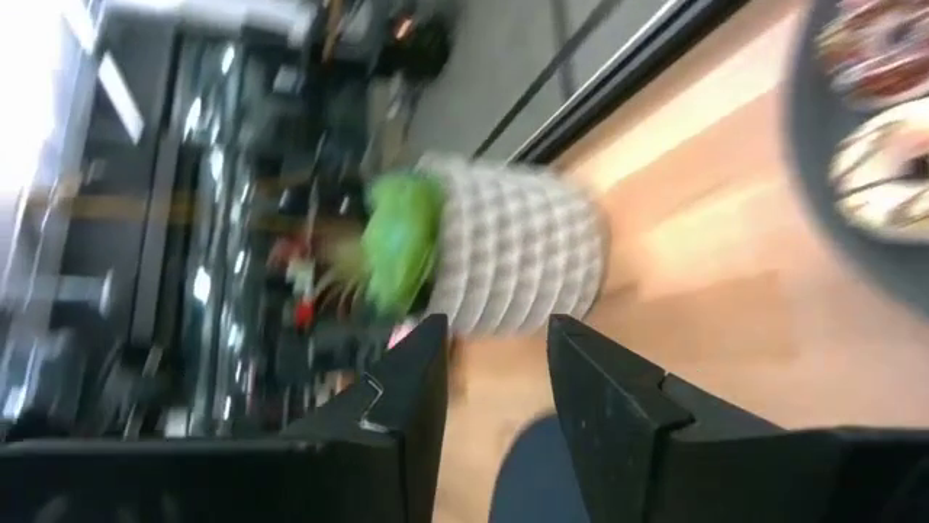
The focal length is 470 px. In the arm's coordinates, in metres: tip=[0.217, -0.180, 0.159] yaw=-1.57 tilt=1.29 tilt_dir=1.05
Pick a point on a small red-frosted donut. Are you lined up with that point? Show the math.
Small red-frosted donut: pixel (873, 42)
Spot straight below the gripper: right of the image
Offset right in the image ≈ -0.004 m
Offset up in the image ≈ 0.107 m
Image right, in the arm's axes = (cos(yaw), sin(yaw)) = (cos(-1.57), sin(-1.57)) = (0.001, -1.000)
Image up, in the arm's axes = (-sin(yaw), cos(yaw)) = (1.000, 0.001)
Move = offset right × image right + offset up × image up = -0.004 × (0.001, -1.000) + 0.107 × (1.000, 0.001) = (0.107, 0.004) m
New position = tip + move = (0.217, -0.180) + (0.107, 0.004) = (0.324, -0.176) m
Length of the move = √(0.107² + 0.004²) = 0.107 m
Lined up (within 0.02 m)? 0.107 ≥ 0.02, so no
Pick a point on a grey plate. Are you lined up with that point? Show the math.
Grey plate: pixel (823, 121)
Spot straight below the gripper: right of the image
Offset right in the image ≈ -0.026 m
Offset up in the image ≈ 0.086 m
Image right, in the arm's axes = (cos(yaw), sin(yaw)) = (cos(-1.57), sin(-1.57)) = (0.001, -1.000)
Image up, in the arm's axes = (-sin(yaw), cos(yaw)) = (1.000, 0.001)
Move = offset right × image right + offset up × image up = -0.026 × (0.001, -1.000) + 0.086 × (1.000, 0.001) = (0.086, 0.026) m
New position = tip + move = (0.217, -0.180) + (0.086, 0.026) = (0.303, -0.154) m
Length of the move = √(0.086² + 0.026²) = 0.090 m
Lined up (within 0.02 m)? 0.090 ≥ 0.02, so no
